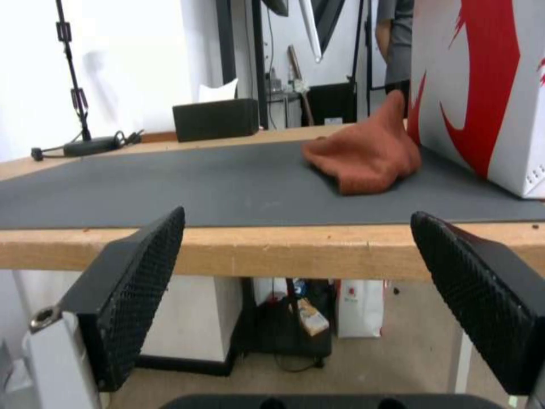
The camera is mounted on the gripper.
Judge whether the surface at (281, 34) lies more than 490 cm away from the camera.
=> No
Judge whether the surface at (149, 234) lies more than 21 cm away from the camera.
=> No
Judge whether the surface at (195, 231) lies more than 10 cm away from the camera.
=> Yes
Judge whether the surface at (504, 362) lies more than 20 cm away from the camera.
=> No
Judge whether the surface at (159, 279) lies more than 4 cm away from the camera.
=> Yes
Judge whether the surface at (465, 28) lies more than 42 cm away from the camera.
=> No
